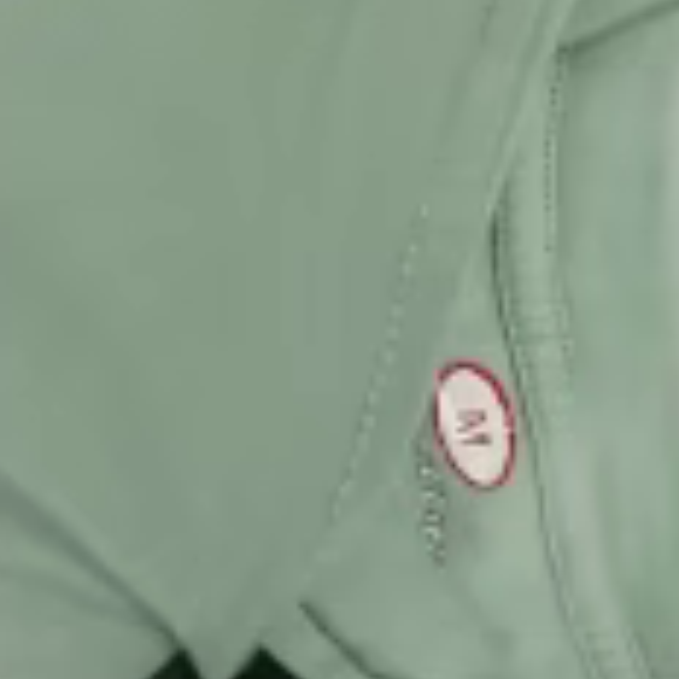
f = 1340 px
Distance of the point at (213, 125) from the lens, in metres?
Approx. 0.236 m.
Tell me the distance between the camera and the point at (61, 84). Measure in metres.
Approx. 0.239 m.
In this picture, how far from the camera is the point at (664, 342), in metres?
Approx. 0.250 m.
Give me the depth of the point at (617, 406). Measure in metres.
Approx. 0.250 m.
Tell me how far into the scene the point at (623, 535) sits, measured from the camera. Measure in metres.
Approx. 0.256 m.
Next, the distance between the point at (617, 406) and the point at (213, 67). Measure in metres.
Approx. 0.095 m.
